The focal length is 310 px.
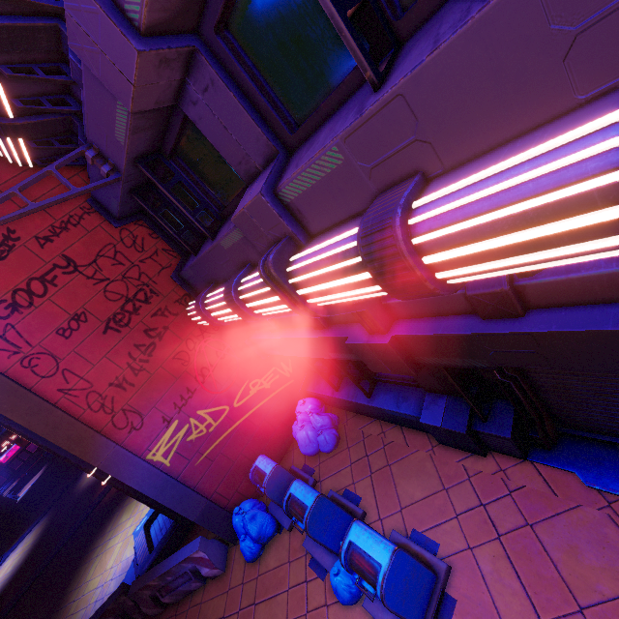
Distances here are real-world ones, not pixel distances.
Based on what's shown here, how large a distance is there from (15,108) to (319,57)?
5.04 meters

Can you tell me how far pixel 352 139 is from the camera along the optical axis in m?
2.37

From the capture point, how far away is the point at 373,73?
210 centimetres

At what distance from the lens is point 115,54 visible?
2.87 meters

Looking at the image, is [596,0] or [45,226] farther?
[45,226]

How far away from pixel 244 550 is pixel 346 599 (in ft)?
9.24

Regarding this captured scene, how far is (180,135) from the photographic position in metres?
4.50

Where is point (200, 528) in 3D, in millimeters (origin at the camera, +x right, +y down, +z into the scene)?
(-3115, 6271, 8859)

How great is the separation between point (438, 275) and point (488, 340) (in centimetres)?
153

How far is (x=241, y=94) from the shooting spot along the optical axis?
3227mm

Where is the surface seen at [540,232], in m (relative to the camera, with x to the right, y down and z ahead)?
(1.17, -0.39, 1.57)

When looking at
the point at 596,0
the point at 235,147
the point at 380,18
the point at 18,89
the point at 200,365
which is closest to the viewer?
the point at 596,0

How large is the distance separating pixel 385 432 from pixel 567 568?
351 cm

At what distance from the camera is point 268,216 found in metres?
3.46

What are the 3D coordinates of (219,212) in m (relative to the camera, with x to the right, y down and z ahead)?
(-1.55, -1.67, 5.32)

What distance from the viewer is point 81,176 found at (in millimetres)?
6613

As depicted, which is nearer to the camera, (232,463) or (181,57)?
(181,57)

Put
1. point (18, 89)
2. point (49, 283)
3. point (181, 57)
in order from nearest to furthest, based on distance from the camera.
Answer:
point (181, 57)
point (18, 89)
point (49, 283)

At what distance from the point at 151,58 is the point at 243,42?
0.88m

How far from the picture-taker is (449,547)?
465 centimetres

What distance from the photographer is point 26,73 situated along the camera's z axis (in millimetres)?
4254

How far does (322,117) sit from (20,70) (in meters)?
4.36

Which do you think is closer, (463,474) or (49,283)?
(463,474)
